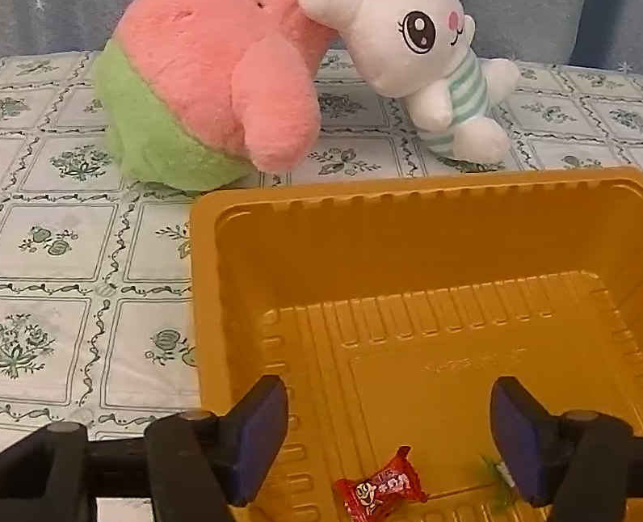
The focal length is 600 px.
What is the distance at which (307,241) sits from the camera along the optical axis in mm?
316

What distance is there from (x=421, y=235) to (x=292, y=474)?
145 millimetres

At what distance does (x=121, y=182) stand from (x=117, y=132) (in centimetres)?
4.5

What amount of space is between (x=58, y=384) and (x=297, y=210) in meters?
0.158

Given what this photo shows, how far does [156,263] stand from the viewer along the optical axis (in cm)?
36.2

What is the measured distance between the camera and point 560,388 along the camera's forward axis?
307mm

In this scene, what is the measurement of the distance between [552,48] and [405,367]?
0.461m

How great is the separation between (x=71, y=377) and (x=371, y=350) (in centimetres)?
16.3

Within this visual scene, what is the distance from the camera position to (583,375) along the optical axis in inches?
12.32

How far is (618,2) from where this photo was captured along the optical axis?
2.049 ft

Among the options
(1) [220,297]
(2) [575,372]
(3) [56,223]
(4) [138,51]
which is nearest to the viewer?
(1) [220,297]

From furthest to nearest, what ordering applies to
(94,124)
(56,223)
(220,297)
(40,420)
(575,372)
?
(94,124) → (56,223) → (575,372) → (40,420) → (220,297)

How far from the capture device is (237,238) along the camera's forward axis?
303 mm

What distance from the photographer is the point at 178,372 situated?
0.308 m

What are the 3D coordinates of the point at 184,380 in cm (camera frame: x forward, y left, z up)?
(30.4, 7.2, -6.2)

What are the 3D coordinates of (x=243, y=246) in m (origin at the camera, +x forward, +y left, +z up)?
(0.307, 0.040, 0.007)

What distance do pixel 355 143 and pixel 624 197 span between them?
0.215 m

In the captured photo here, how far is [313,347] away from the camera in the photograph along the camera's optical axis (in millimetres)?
321

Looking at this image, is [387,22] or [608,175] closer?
[608,175]

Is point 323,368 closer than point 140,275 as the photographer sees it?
Yes

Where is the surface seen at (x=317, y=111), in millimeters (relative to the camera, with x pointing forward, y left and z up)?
(339, 3, 85)

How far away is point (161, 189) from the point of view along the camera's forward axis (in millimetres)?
411
